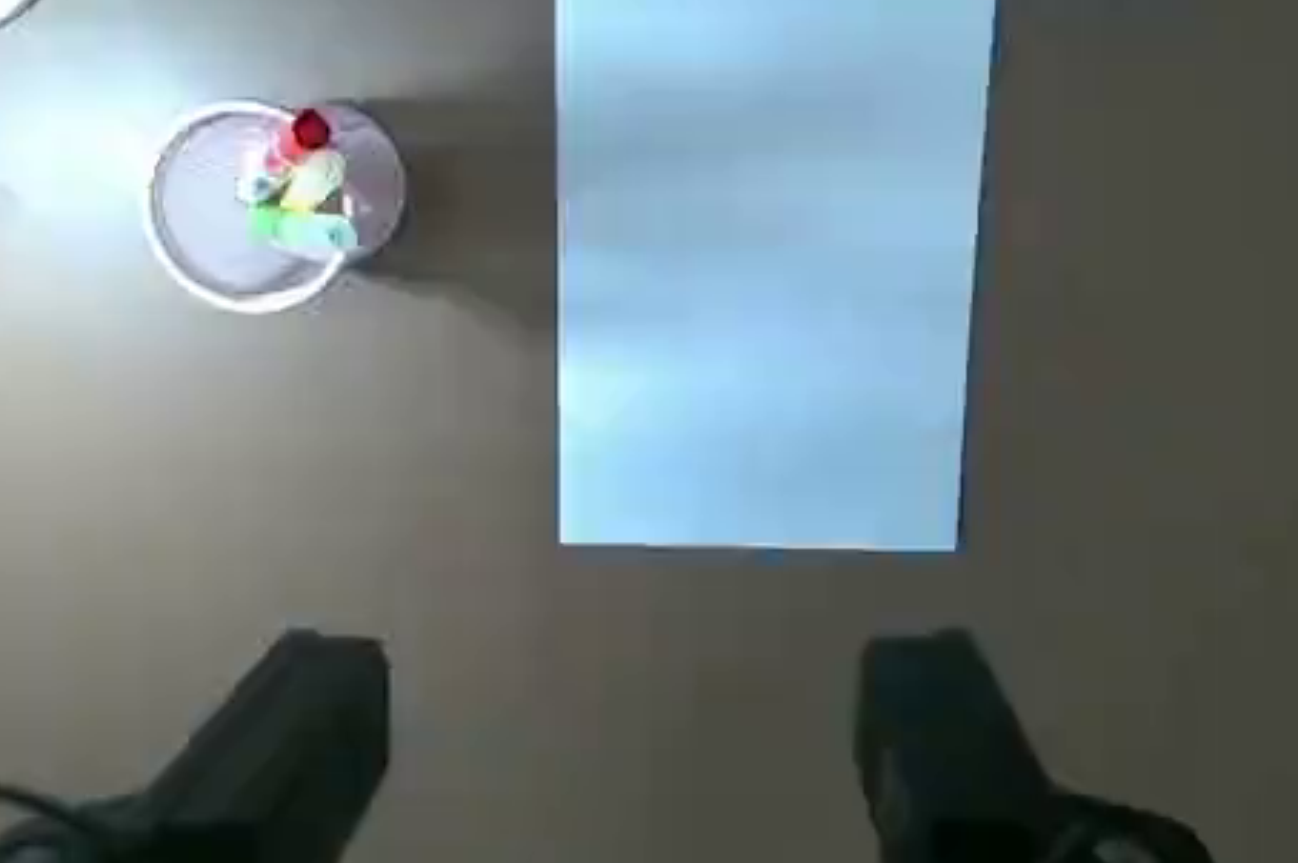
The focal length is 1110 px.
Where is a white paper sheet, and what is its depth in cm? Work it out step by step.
Position in the image: (770, 132)
Opposite edges: (562, 256), (974, 263)
Apparent size = √((974 - 562)² + (263 - 256)²) = 412 px
Actual size ≈ 20.9 cm
Depth = focal length · actual size / apparent size = 1110 · 20.9 / 412 = 56.3 cm
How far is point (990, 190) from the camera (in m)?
0.554
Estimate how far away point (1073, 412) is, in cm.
57.9
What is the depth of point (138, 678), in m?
0.608
